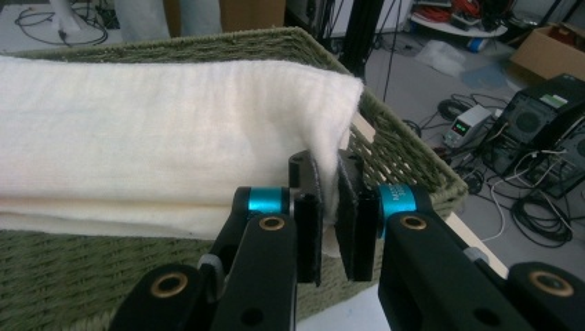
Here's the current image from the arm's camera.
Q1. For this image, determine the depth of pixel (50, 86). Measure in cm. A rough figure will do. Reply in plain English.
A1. Estimated at 16 cm.

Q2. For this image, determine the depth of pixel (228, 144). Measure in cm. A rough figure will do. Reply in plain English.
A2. Estimated at 13 cm.

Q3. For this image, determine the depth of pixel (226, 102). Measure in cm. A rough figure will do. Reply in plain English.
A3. Estimated at 14 cm.

